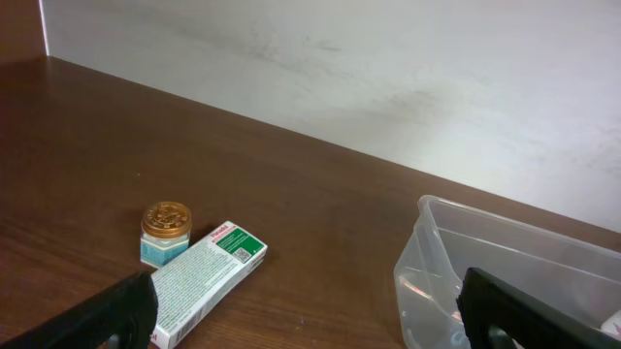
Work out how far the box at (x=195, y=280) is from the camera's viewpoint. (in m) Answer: 0.248 m
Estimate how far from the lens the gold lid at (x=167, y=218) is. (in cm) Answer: 26.6 cm
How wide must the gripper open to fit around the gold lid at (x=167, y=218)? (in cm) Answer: 3.7 cm
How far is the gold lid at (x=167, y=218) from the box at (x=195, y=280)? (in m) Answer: 0.058 m
